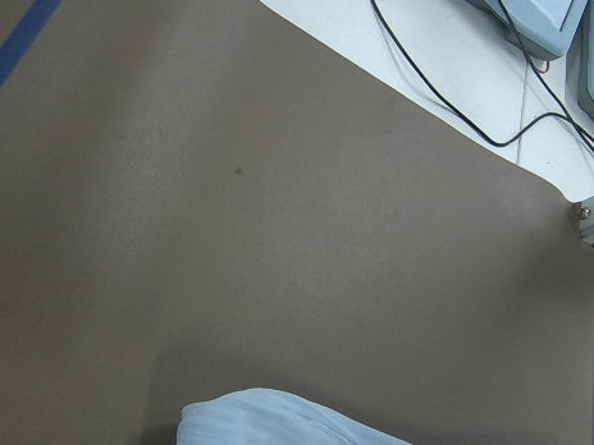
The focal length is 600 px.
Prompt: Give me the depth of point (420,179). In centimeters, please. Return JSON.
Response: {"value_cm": 37.9}

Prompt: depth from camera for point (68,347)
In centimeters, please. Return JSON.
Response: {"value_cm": 24.6}

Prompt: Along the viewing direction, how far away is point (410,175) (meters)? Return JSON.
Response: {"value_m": 0.376}

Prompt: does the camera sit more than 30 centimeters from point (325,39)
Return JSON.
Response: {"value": true}

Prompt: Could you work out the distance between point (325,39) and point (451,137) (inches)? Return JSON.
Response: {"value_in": 7.4}

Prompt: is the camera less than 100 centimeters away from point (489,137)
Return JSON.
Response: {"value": true}

